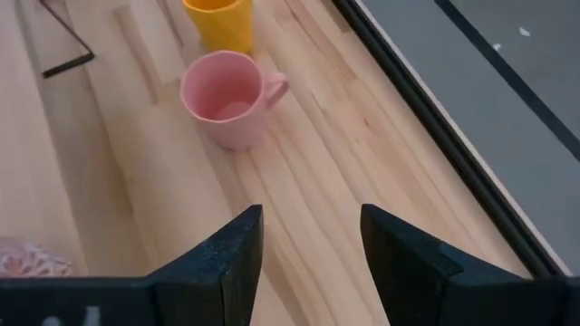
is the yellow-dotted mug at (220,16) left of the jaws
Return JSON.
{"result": true}
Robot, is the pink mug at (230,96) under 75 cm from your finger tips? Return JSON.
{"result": true}
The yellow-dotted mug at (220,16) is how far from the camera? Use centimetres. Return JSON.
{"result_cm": 35.5}
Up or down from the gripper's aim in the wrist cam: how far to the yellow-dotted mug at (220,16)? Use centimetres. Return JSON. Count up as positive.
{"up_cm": 10.1}
